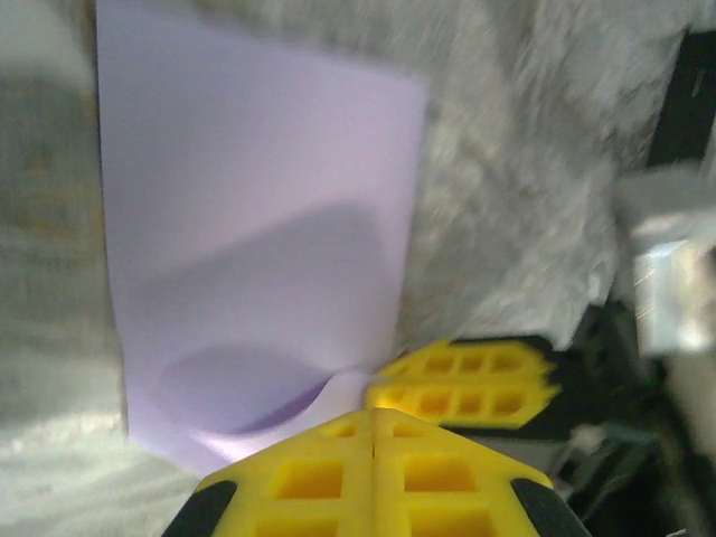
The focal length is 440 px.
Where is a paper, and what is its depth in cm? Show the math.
Pixel: (260, 157)
Opposite edges: (205, 471), (264, 39)
Apparent span = sqrt((264 - 205)**2 + (471 - 39)**2) = 436 px
True span ~ 12.1 cm
Distance = focal length * true span / apparent span = 440 * 12.1 / 436 = 12.2 cm
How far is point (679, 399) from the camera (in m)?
0.13
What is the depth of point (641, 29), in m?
0.31
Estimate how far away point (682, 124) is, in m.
0.37
